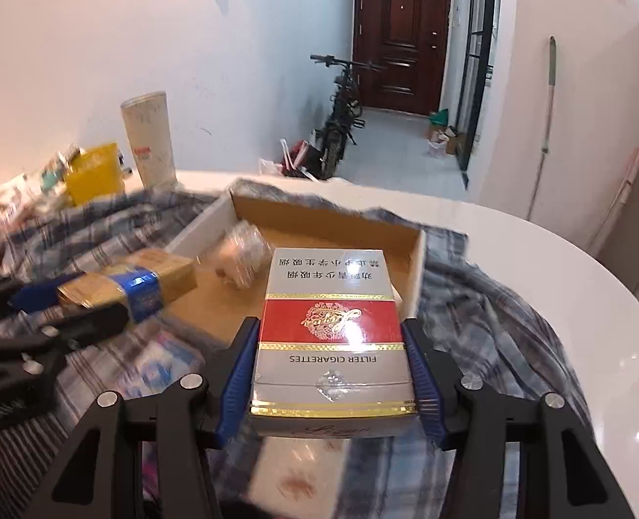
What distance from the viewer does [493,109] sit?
3.856 ft

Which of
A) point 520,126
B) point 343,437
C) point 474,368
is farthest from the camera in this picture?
point 520,126

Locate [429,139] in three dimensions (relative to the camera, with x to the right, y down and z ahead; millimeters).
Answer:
(1105, -1196, 2704)

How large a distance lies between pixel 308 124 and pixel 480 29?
1725 millimetres

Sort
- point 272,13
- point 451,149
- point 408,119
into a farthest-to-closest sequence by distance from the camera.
point 408,119, point 451,149, point 272,13

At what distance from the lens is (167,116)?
412 mm

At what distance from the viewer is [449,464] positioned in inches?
6.32

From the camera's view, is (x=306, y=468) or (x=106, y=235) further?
(x=106, y=235)

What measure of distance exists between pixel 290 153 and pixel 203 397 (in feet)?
5.498

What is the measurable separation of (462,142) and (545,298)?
8.026 ft

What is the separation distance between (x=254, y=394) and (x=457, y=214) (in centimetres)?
41.9

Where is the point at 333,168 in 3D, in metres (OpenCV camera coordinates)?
(0.086, -0.567, 1.817)

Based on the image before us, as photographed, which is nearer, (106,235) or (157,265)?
(157,265)

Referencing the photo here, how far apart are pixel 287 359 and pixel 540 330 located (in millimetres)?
243

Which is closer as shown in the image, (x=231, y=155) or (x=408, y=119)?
(x=231, y=155)

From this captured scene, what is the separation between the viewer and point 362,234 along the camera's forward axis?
12.92 inches

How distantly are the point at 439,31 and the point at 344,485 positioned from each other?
4.212 m

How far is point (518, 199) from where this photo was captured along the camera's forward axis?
4.130 feet

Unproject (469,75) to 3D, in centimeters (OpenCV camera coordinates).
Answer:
(130.0, -158.8, 200.5)

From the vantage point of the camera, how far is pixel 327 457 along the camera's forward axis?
161 mm

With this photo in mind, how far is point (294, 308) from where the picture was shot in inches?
4.65

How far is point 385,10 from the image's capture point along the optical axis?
273.3 cm

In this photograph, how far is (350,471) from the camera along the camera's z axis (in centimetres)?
17.1
